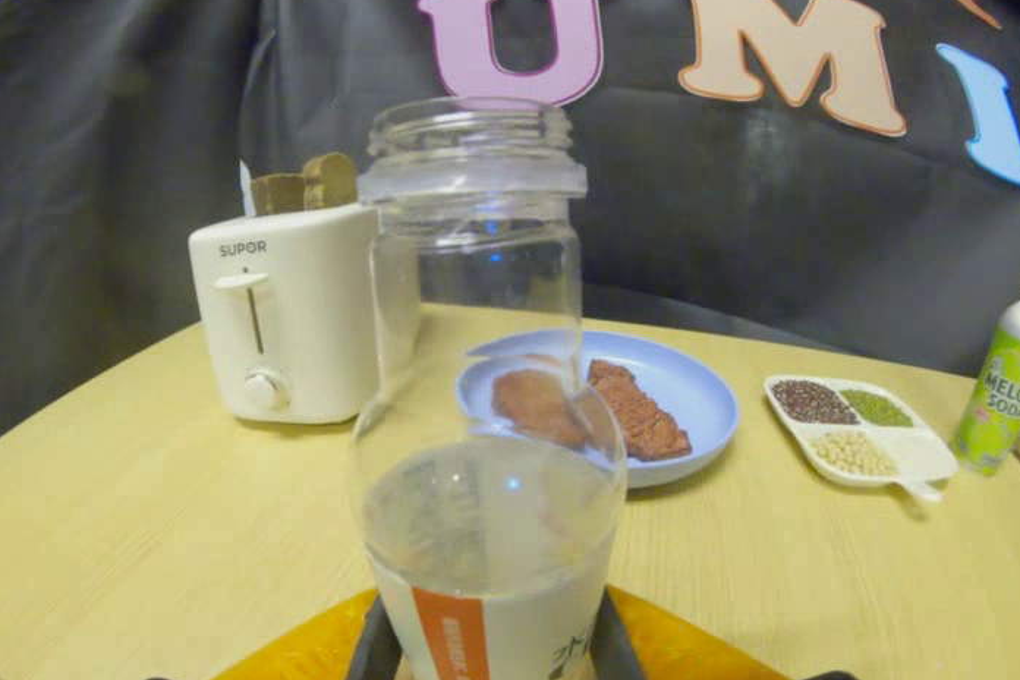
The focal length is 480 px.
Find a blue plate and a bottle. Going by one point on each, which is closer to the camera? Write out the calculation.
Blue plate: at (689, 392), depth: about 34.9 cm
Bottle: at (487, 435), depth: about 8.5 cm
Compare the depths: 8.5 < 34.9
Closer: bottle
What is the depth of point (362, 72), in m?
0.576
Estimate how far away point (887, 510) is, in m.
0.226
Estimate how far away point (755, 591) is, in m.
0.190
